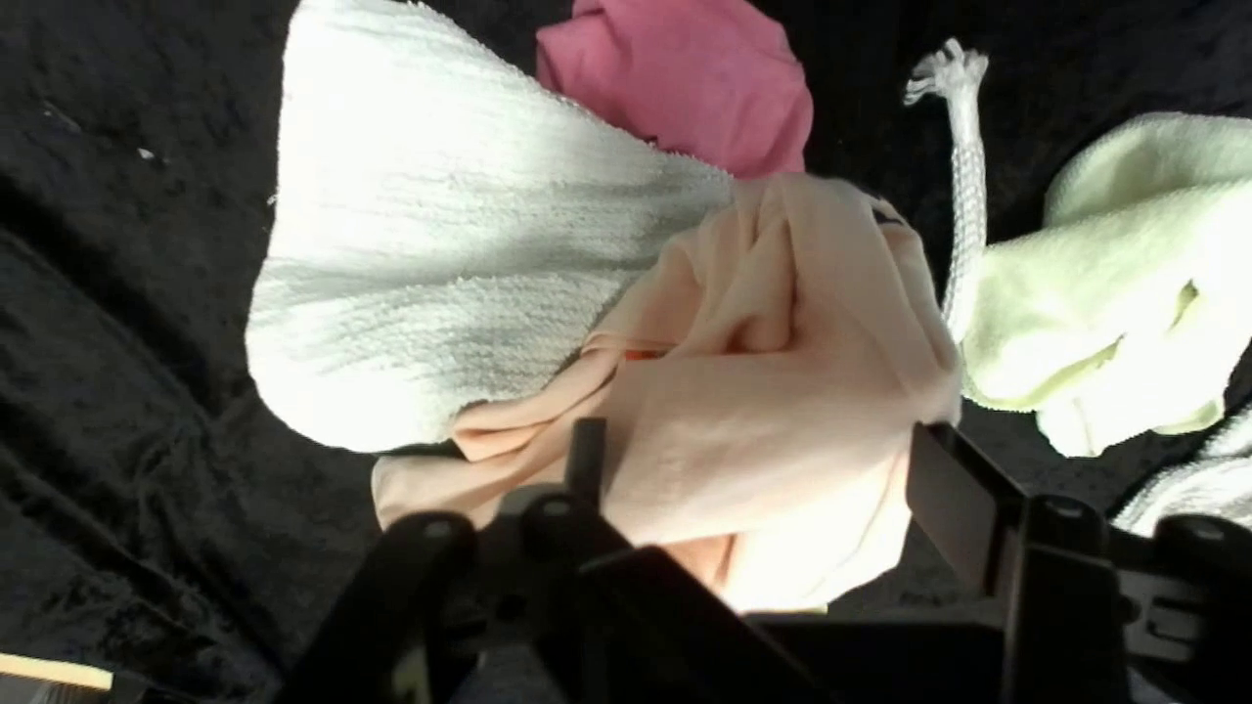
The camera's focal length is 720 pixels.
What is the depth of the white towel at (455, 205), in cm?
24.1
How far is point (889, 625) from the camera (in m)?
0.095
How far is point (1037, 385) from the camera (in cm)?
32.8
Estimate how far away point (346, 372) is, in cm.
23.1
